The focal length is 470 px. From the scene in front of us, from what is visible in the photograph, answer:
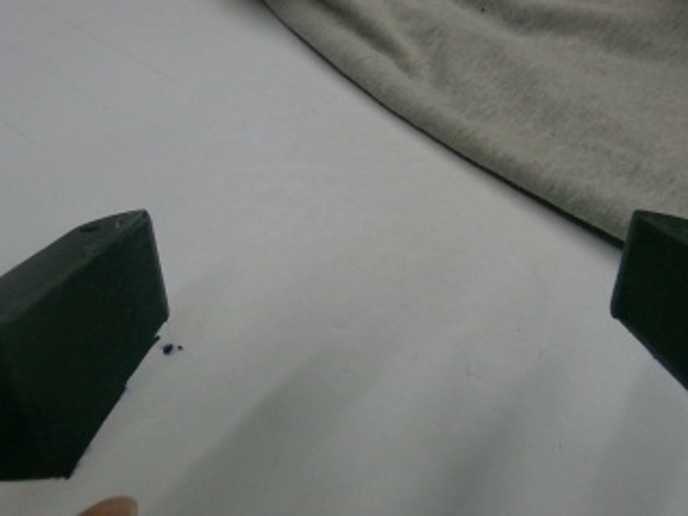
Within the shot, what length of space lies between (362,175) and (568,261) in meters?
0.079

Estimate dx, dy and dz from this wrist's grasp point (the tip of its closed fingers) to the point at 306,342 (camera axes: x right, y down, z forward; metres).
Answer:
(-0.020, 0.028, 0.023)

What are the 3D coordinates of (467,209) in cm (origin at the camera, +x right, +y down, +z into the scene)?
(4.5, -1.7, 16.6)

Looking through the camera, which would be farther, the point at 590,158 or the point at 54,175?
the point at 590,158

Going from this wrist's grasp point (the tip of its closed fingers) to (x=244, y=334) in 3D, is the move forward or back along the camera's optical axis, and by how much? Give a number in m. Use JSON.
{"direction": "forward", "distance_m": 0.023}

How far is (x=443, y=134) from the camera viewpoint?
7.59 inches

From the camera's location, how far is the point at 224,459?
110 millimetres

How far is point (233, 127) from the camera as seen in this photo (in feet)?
0.624

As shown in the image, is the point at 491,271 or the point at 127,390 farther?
the point at 491,271

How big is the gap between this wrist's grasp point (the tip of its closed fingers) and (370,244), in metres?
0.046

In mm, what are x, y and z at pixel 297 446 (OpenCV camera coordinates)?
(-11, 45, 112)

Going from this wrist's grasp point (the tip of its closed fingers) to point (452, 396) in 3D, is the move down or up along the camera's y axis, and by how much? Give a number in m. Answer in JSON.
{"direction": "down", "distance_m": 0.041}

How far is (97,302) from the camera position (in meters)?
0.071

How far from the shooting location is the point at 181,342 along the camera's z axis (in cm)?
12.9

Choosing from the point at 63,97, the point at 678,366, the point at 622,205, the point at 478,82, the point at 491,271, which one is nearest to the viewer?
the point at 678,366

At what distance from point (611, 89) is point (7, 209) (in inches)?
10.35

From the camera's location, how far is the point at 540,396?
0.401ft

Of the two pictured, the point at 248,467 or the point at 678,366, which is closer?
the point at 678,366

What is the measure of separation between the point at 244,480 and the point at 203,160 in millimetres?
115

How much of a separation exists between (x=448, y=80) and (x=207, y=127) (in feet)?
0.376

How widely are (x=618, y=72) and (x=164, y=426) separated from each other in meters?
0.265

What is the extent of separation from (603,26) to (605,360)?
8.25 inches

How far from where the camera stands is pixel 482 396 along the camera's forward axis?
0.122 meters

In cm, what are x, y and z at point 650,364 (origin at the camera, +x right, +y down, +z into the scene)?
(8.8, 3.1, 12.9)

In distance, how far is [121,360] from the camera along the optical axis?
7.7 cm

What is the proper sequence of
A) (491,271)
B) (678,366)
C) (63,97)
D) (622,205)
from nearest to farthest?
(678,366), (491,271), (622,205), (63,97)

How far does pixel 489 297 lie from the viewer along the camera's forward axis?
0.142 m
